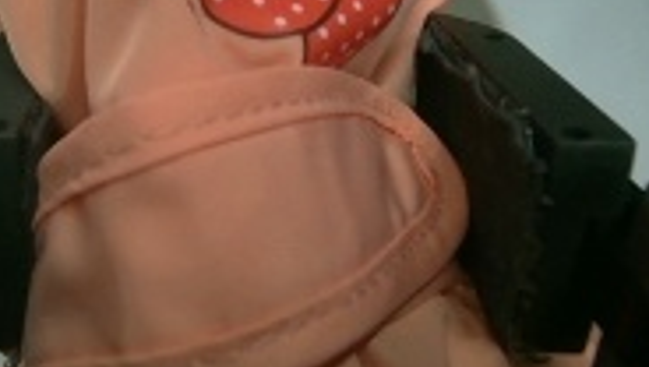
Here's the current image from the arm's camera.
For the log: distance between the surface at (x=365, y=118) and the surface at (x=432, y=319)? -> Approximately 24 mm.
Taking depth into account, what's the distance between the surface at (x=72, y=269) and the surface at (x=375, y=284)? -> Approximately 32 mm.
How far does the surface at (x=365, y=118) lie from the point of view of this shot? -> Approximately 88 mm.
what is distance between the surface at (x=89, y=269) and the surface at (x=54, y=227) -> Approximately 6 mm.
